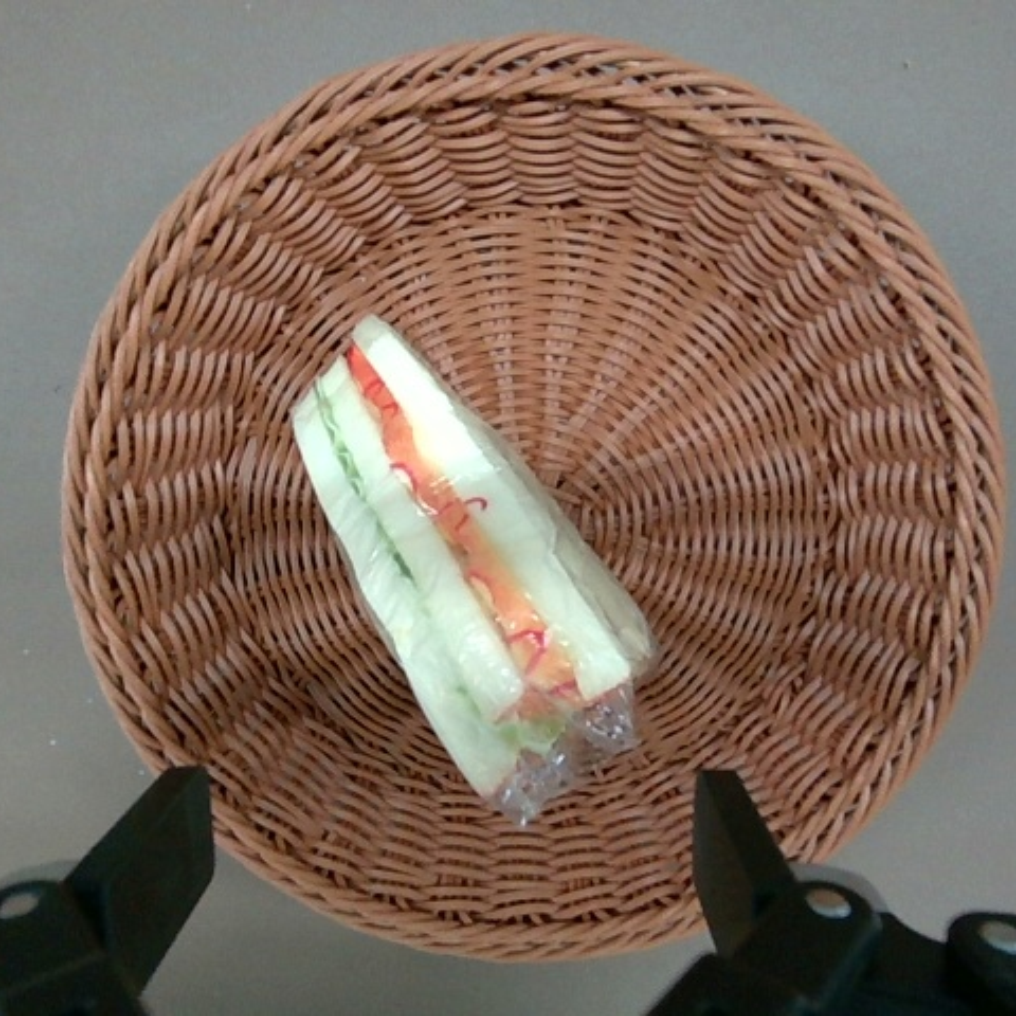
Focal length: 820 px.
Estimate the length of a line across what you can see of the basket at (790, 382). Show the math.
Actual size: about 28.8 cm
Edge pixels: (222, 157), (849, 837)
Apparent size = sqrt((849 - 222)^2 + (837 - 157)^2) = 925 px
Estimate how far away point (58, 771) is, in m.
0.33
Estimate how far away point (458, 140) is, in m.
0.25
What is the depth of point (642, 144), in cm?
24.6
